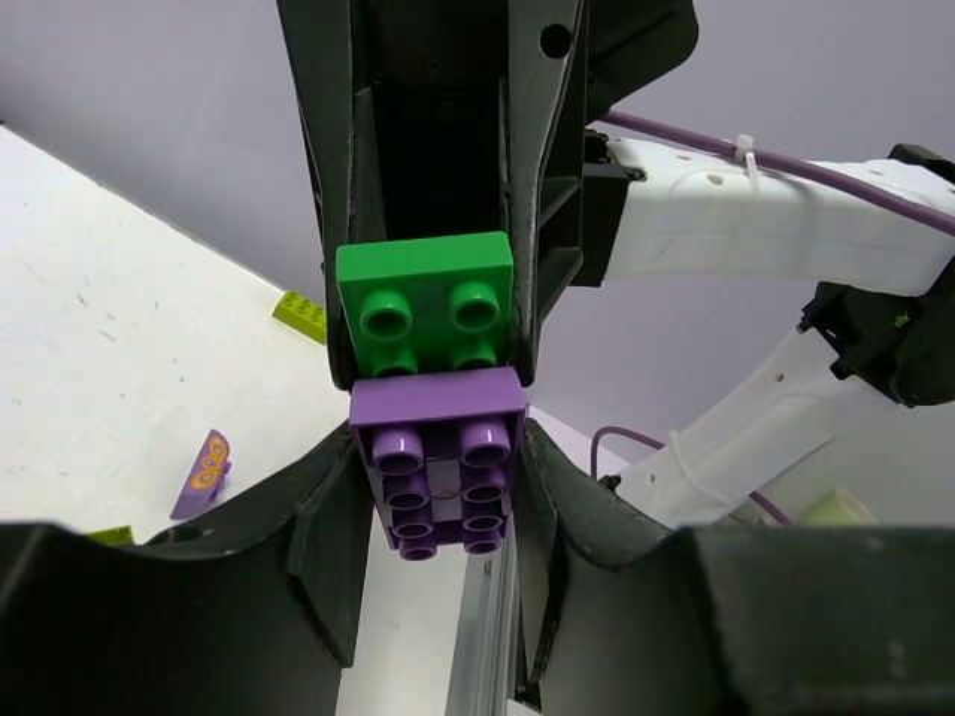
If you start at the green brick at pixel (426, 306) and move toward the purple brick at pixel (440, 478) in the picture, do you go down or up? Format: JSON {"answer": "down"}
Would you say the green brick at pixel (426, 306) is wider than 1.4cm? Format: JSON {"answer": true}
